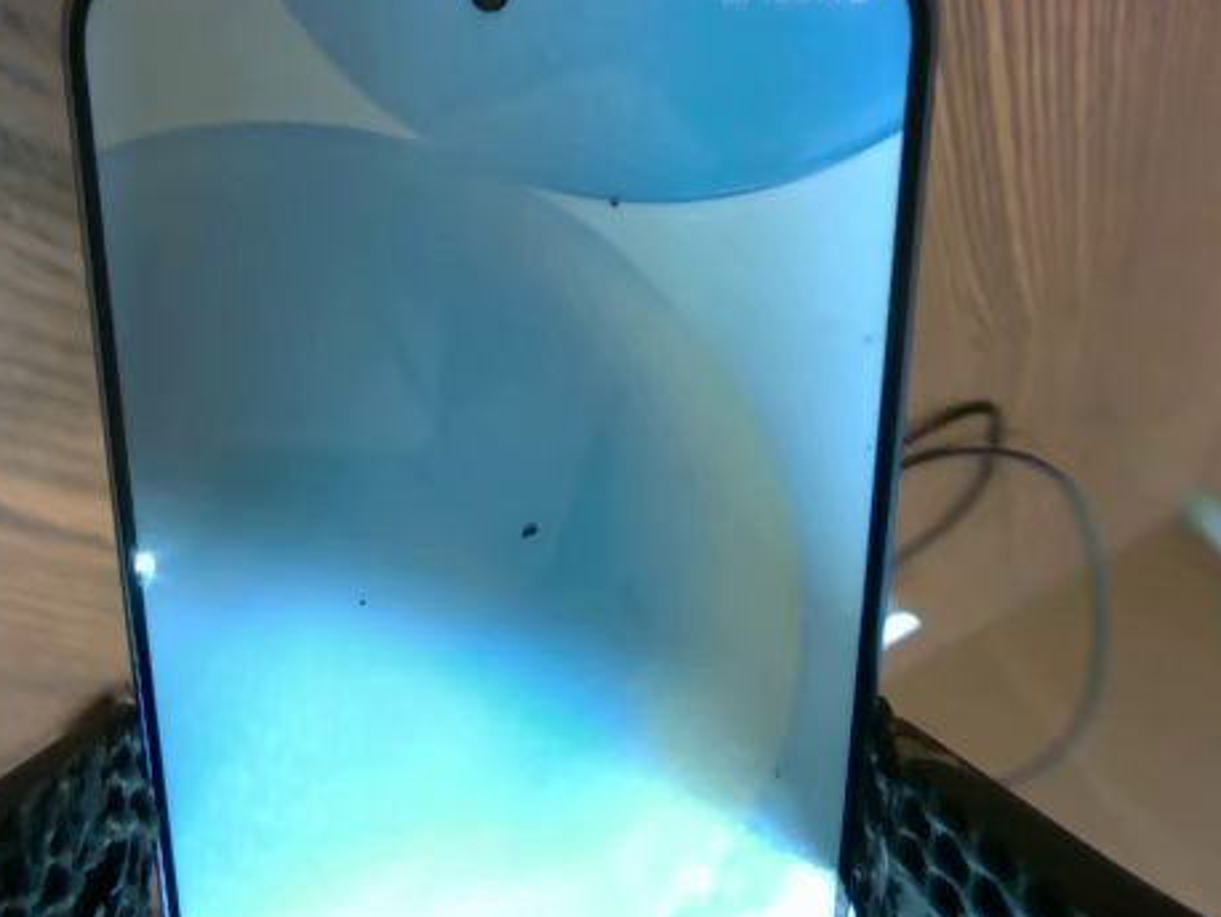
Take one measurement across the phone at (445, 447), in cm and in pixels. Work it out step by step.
True size ≈ 7.5 cm
Edges: (110, 447), (894, 447)
Size in the image = 894 − 110 = 784 px
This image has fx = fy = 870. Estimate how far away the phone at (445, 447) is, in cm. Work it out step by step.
Depth = focal length × true size / size in the image = 870 × 7.5 / 784 = 8.3 cm
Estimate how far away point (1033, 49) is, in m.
0.203
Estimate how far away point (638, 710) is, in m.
0.087
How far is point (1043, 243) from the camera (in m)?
0.281
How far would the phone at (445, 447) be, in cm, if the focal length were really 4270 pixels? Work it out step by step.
Depth = focal length × true size / size in the image = 4270 × 7.5 / 784 = 40.8 cm
